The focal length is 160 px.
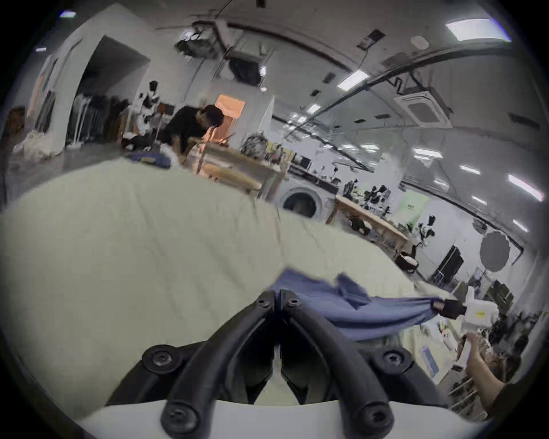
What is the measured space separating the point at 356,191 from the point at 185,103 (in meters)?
7.666

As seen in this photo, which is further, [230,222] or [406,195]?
[406,195]

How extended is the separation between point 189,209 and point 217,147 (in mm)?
1130

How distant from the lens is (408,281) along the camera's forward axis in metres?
0.857

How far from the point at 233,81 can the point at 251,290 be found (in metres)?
7.204

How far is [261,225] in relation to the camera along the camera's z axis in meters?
0.674

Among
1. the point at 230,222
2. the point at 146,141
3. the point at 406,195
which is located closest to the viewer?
the point at 230,222

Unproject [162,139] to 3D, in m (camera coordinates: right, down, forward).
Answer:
(-1.157, -0.836, 1.294)

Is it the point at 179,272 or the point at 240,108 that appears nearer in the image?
the point at 179,272

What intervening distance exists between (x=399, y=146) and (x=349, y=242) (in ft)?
23.884

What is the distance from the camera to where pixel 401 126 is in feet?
14.307

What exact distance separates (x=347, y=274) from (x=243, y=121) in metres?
6.432

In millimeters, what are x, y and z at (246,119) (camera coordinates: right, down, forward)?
(-1083, -3860, 5404)

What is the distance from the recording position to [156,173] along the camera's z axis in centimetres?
63.1

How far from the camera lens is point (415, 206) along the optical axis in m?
3.855

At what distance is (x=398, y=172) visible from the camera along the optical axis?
18.400 feet

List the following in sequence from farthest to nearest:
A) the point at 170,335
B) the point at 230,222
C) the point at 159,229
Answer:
the point at 230,222 > the point at 159,229 > the point at 170,335

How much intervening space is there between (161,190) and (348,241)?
1.092 m

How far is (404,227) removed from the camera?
12.513 feet

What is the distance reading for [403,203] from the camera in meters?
4.446

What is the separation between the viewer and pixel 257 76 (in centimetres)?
419.4

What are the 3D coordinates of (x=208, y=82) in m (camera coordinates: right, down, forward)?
(-2.376, -4.962, 4.184)

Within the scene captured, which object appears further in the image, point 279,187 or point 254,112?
point 254,112
